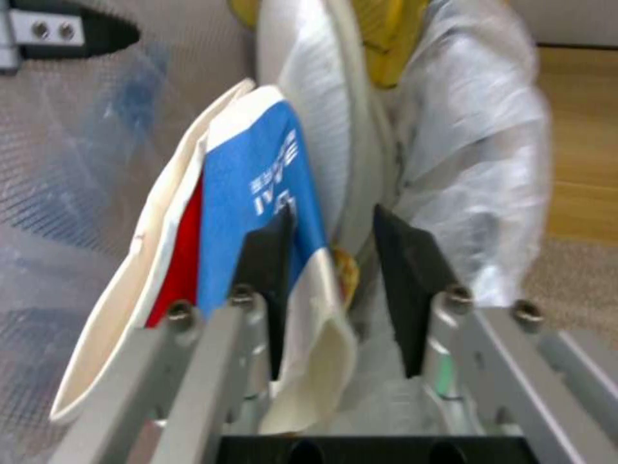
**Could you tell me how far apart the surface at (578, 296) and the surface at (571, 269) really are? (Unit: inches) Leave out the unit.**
1.7

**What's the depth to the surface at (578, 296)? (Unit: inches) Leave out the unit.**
19.5

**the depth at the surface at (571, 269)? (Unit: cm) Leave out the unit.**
52.2

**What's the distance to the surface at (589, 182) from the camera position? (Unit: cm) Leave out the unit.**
51.1

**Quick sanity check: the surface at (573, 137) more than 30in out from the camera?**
no

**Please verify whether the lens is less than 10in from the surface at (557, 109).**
no

